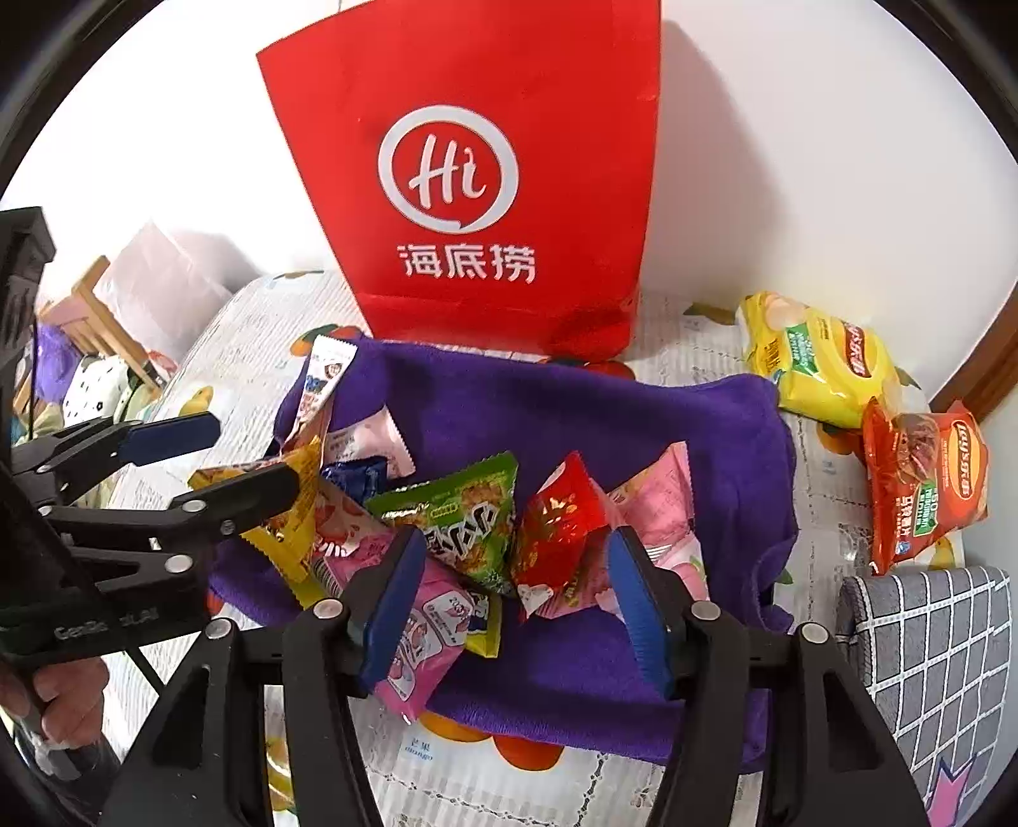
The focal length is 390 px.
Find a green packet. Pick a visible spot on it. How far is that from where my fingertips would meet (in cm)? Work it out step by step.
Where the fingertips would meet: at (520, 541), depth: about 12.9 cm
Green packet: at (464, 509), depth: about 16.9 cm
Forward = object depth - fingertip depth = 16.9 - 12.9 = 4.0 cm
Right of the fingertips: about -2.4 cm
Down from the fingertips: about -0.3 cm
Total distance = sqrt(forward^2 + right^2 + down^2) = sqrt(4.0^2 + (-2.4)^2 + (-0.3)^2) = 4.7 cm
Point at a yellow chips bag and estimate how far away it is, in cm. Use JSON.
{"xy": [828, 366], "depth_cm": 22.8}
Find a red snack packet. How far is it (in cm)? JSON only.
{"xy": [564, 512], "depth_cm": 16.6}
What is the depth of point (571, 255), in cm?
21.5
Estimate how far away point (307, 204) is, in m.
0.335
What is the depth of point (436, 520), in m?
0.170
